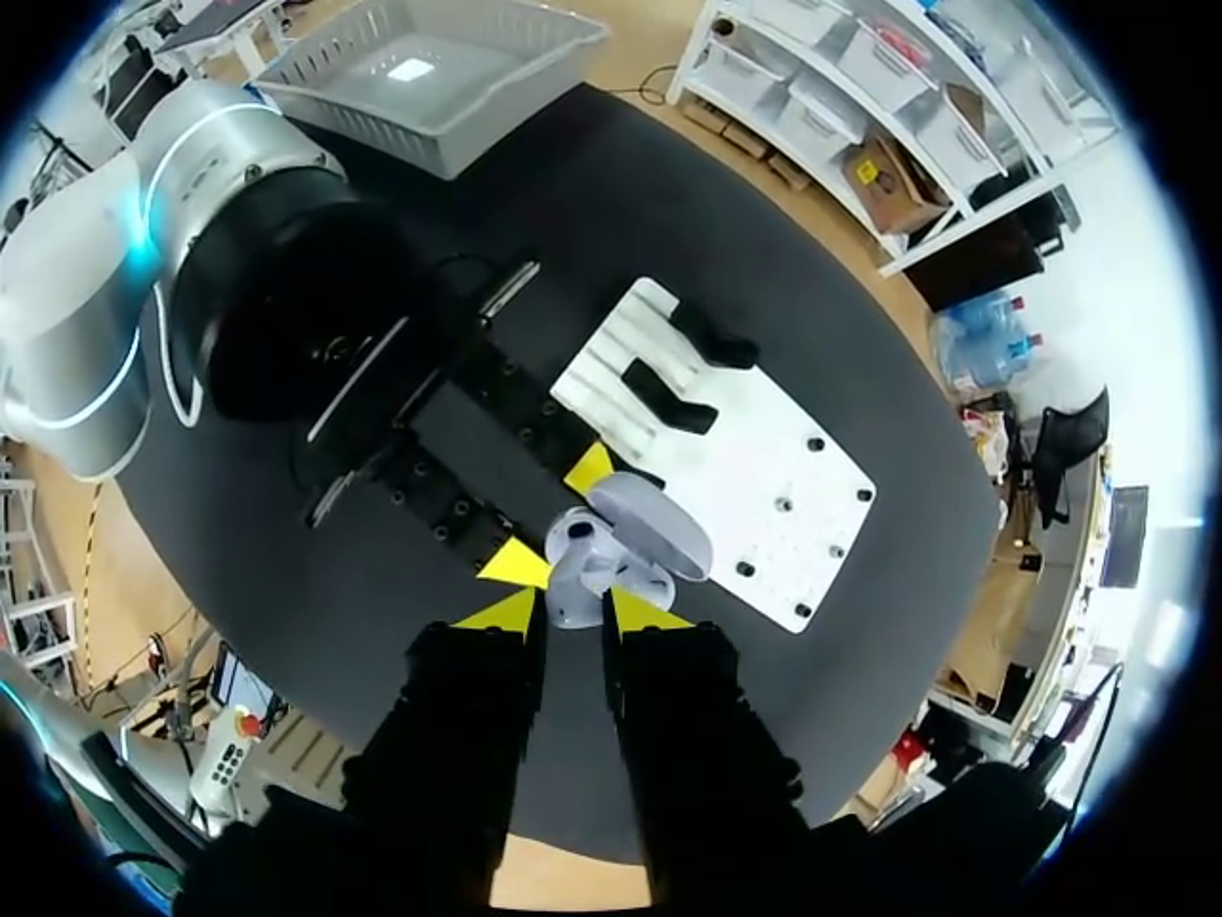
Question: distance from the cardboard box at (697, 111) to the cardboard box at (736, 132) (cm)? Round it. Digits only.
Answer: 18

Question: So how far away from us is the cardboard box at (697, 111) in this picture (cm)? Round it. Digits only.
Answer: 116

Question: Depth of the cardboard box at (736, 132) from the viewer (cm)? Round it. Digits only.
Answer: 116

